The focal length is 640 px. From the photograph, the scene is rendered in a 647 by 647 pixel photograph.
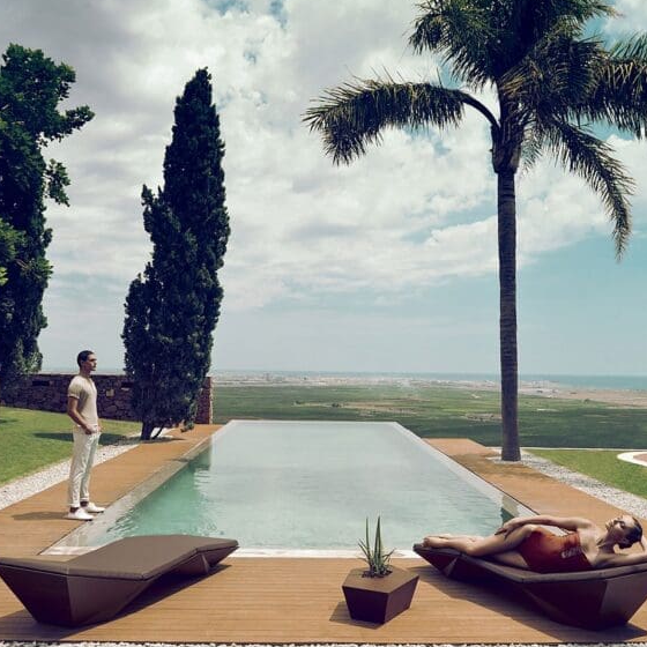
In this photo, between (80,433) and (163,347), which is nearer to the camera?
(80,433)

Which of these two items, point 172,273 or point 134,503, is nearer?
point 134,503

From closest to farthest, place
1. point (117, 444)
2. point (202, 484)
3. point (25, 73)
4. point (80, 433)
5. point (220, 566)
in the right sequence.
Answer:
point (220, 566)
point (80, 433)
point (202, 484)
point (117, 444)
point (25, 73)

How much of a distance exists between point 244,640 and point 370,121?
13159mm

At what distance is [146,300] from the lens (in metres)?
18.7

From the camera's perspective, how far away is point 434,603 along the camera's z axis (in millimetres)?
5648

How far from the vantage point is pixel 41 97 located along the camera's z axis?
21.1m

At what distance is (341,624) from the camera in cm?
516

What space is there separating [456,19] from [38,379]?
19395mm

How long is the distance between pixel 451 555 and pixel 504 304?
10626 millimetres

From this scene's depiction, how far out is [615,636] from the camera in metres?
5.02

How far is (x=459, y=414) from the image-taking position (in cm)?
3845

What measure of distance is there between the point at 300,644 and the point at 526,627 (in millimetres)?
1827

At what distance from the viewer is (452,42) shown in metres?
15.2

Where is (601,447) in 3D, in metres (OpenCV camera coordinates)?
(8.37, 3.74, 19.18)

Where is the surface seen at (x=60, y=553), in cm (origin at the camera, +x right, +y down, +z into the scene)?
(-291, 256, 715)

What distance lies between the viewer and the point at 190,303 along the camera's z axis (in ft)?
61.4

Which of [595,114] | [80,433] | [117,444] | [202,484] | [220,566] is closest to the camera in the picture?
[220,566]

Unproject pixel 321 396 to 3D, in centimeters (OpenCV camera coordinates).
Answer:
(-17, 765, 6680)

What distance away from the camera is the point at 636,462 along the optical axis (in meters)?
14.9

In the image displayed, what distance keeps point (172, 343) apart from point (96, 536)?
10832 millimetres

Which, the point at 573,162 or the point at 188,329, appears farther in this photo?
the point at 188,329

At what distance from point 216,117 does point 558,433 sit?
17.3 meters
